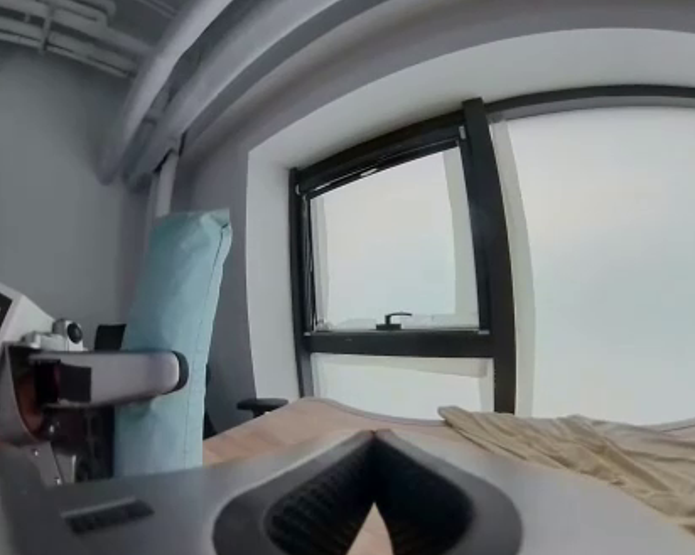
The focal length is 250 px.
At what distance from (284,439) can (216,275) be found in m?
0.54

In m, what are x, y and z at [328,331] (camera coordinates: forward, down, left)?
(1.225, 0.263, 0.097)

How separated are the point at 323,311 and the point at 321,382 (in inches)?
14.65

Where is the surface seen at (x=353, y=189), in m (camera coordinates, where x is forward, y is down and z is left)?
(1.236, -0.434, -0.026)

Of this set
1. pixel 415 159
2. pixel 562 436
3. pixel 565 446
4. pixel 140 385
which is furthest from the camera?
pixel 415 159

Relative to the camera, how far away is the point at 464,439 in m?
0.47

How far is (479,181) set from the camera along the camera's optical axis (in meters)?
0.81

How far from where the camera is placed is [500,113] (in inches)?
32.45

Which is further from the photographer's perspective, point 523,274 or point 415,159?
point 415,159

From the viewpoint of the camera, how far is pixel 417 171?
105.1 cm

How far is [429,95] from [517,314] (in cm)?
85.5

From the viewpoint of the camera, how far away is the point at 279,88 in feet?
3.45

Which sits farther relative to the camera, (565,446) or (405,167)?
(405,167)

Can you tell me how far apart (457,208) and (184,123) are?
4.388 ft

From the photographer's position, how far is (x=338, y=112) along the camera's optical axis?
93.1 cm

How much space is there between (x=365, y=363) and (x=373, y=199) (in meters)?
0.76

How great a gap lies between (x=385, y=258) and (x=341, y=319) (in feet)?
1.21

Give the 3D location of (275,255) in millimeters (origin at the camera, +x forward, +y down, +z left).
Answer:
(1220, -108, 346)

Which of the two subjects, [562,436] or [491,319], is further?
[491,319]

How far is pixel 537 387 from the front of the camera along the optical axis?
0.72 meters

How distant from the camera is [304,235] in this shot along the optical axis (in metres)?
1.31

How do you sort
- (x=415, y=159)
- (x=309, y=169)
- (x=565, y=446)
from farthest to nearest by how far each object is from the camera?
(x=309, y=169)
(x=415, y=159)
(x=565, y=446)

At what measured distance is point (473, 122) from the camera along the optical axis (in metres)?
0.83
